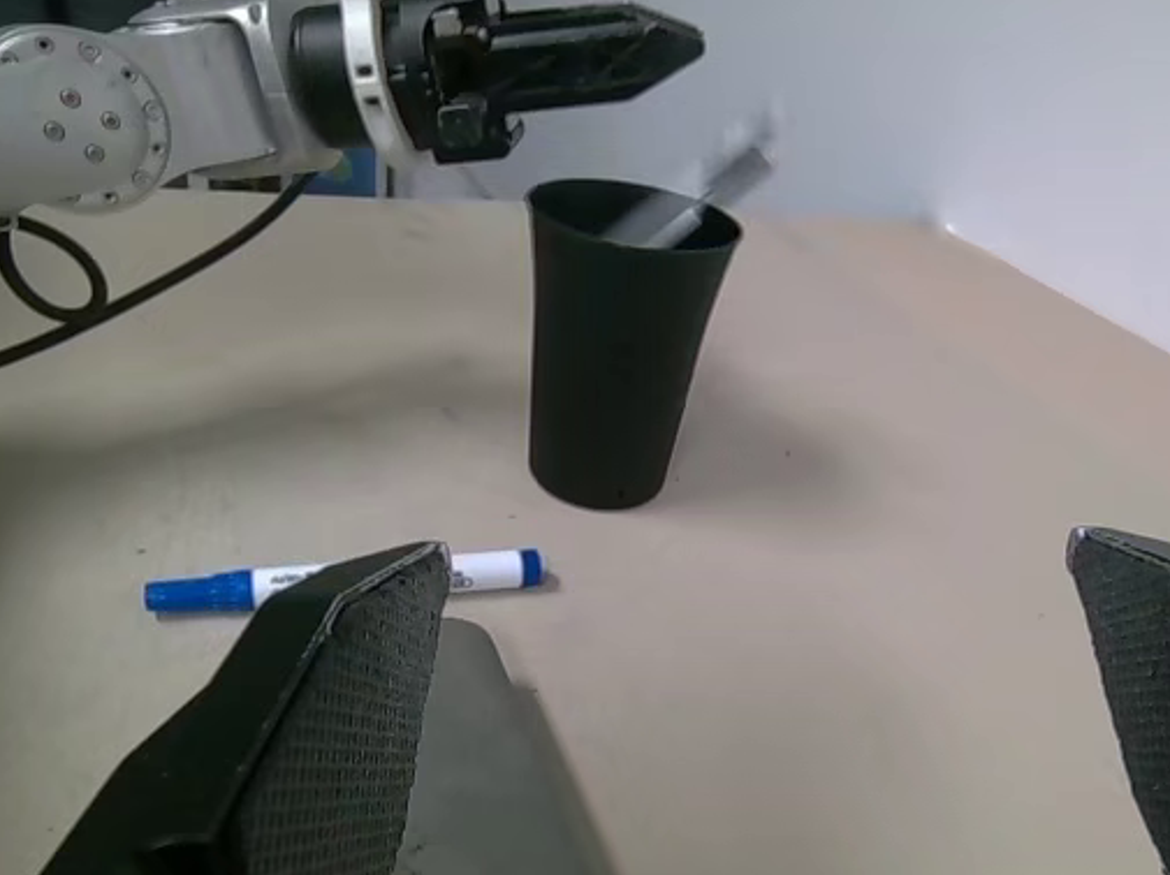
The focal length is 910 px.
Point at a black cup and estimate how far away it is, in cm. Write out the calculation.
Position in the image: (617, 396)
Edges: (634, 186), (634, 505)
Size in pixels = 505 - 186 = 319 px
Physical size ≈ 12.3 cm
Distance from the camera = focal length * physical size / size in pixels = 910 * 12.3 / 319 = 35.1 cm
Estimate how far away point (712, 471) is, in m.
0.392
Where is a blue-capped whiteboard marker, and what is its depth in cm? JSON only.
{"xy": [508, 570], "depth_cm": 30.1}
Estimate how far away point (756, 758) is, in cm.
26.1
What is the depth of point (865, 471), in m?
0.411
